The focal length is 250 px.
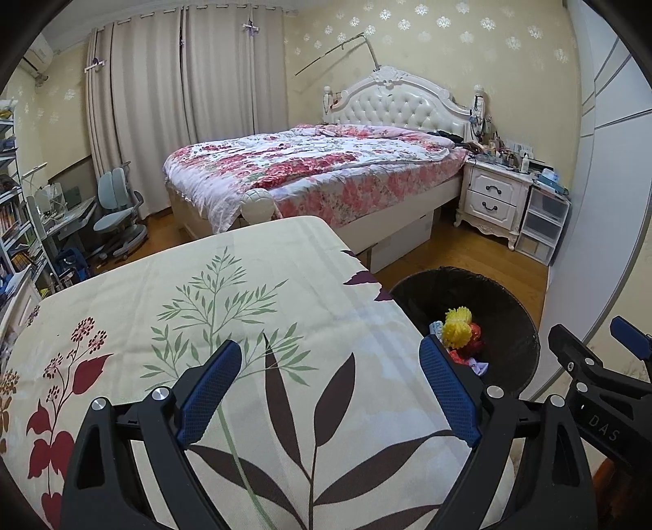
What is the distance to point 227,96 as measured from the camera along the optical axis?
223.7 cm

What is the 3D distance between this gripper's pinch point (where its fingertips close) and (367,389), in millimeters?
99

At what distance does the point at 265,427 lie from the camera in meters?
0.167

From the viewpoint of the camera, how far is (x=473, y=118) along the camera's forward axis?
151.1 cm

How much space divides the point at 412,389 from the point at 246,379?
14.8 cm

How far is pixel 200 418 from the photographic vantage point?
6.9 centimetres

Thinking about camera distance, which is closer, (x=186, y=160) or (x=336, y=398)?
(x=336, y=398)

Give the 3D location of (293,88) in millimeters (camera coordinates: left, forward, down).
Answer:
(473, 2740, -2559)

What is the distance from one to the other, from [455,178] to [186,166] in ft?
5.781

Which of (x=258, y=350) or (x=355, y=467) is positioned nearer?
(x=355, y=467)

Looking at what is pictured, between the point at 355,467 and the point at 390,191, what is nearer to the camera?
the point at 355,467

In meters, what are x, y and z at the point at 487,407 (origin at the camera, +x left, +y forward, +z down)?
(-0.053, 0.062, 0.044)

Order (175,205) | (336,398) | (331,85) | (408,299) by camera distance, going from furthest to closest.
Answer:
(331,85)
(175,205)
(408,299)
(336,398)

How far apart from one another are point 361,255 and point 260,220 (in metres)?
0.645

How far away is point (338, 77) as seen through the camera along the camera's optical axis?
7.651 ft

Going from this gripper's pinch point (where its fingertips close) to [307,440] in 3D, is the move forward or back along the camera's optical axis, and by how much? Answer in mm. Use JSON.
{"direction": "forward", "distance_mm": 29}

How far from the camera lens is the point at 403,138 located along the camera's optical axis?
5.137 ft

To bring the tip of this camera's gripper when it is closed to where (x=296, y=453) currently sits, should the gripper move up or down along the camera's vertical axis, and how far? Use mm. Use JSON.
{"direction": "down", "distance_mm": 99}

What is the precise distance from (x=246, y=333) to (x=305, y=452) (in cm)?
13.7

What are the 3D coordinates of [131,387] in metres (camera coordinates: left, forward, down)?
(0.204, 0.180, 0.118)

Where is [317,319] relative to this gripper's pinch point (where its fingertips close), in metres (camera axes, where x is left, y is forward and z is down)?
(0.010, 0.133, 0.014)

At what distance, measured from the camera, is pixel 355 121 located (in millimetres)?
2406

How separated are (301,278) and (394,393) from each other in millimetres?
185

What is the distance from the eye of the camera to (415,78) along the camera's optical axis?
168.4 cm

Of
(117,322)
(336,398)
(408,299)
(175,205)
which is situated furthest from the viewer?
(175,205)

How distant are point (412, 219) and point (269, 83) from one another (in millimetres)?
2731

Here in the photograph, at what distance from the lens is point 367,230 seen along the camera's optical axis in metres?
1.060
